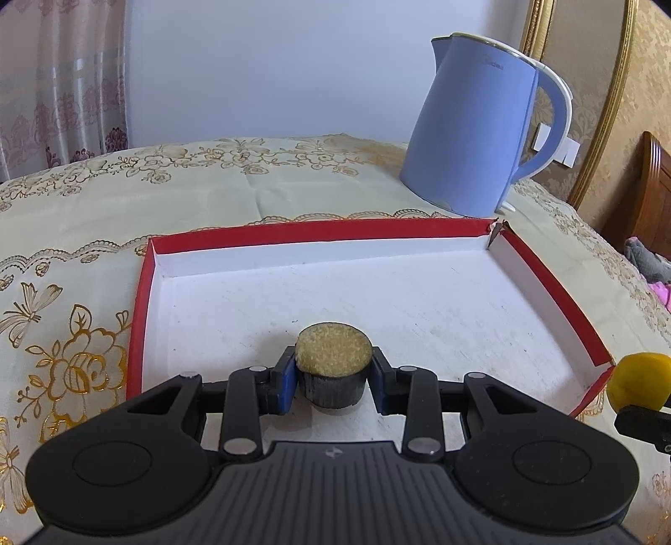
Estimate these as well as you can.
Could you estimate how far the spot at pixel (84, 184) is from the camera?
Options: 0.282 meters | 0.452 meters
0.282 meters
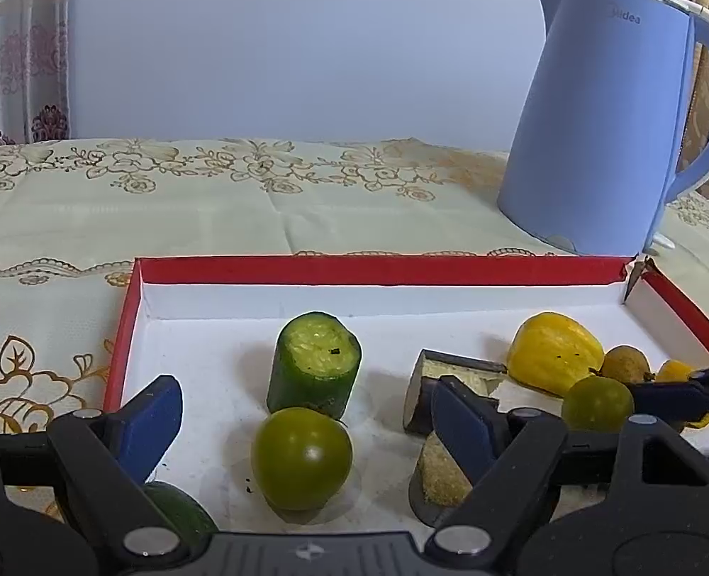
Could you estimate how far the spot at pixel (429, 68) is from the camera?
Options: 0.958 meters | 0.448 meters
0.958 meters
